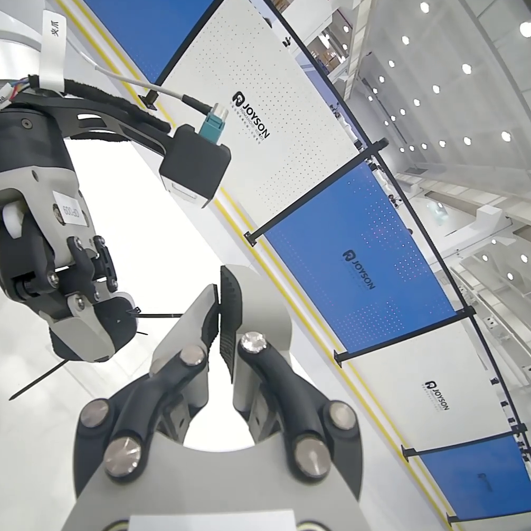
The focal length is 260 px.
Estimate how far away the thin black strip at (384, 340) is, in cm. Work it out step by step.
True size ≈ 112.4 cm
Edges: (335, 358), (475, 310)
Size in pixels = sqrt((475 - 335)^2 + (358 - 310)^2) = 148 px
Distance from the camera = focal length * true size / size in pixels = 260 * 112.4 / 148 = 197.5 cm
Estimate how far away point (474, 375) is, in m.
2.069
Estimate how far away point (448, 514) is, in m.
2.702
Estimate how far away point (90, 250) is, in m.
0.174
